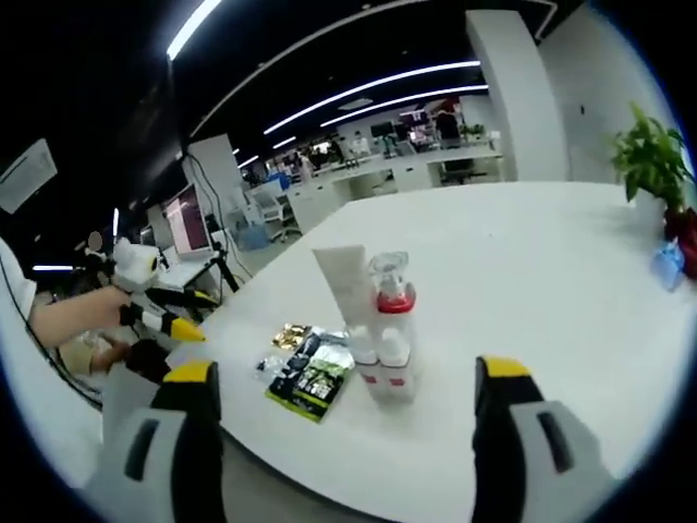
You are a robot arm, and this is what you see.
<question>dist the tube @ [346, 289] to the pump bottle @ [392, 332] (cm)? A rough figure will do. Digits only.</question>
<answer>7</answer>
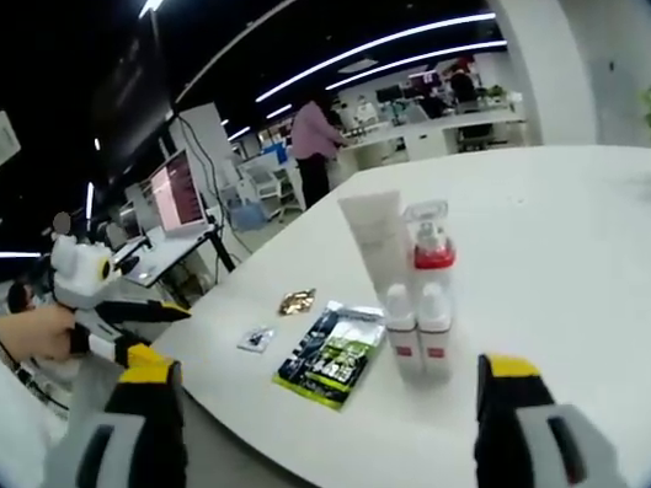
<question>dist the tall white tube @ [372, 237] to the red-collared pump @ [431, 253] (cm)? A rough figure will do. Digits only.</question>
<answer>5</answer>
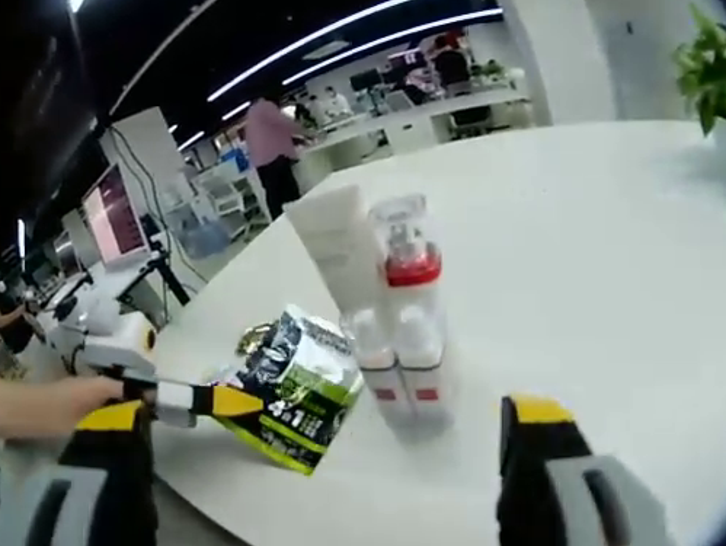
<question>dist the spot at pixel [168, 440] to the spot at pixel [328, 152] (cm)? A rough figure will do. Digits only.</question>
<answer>306</answer>
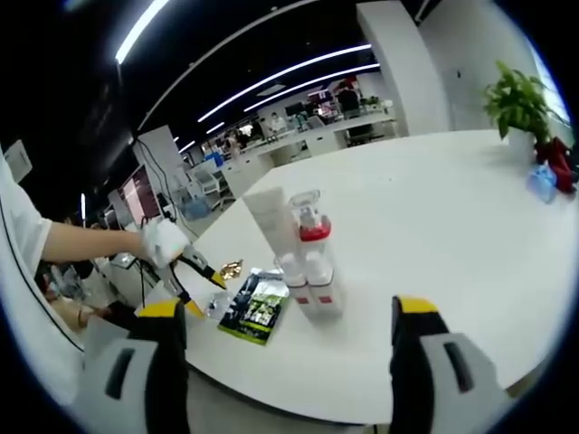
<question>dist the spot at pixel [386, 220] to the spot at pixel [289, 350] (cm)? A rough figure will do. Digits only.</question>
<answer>32</answer>
